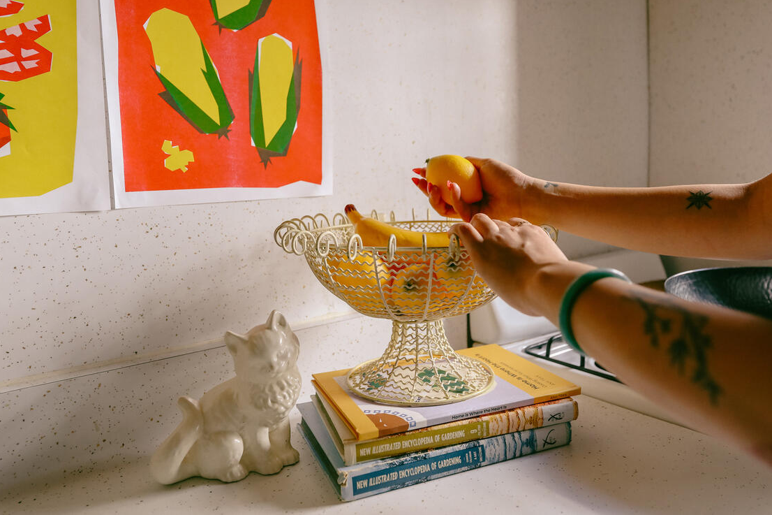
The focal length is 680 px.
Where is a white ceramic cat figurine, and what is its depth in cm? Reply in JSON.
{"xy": [239, 412], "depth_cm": 72.2}
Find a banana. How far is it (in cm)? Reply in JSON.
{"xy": [387, 230], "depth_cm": 76.7}
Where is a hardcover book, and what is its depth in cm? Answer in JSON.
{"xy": [421, 458], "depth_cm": 71.0}
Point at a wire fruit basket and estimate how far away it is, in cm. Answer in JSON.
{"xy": [399, 303], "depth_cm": 73.7}
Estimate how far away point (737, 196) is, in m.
0.772
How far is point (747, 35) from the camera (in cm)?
129.6
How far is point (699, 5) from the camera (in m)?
1.364
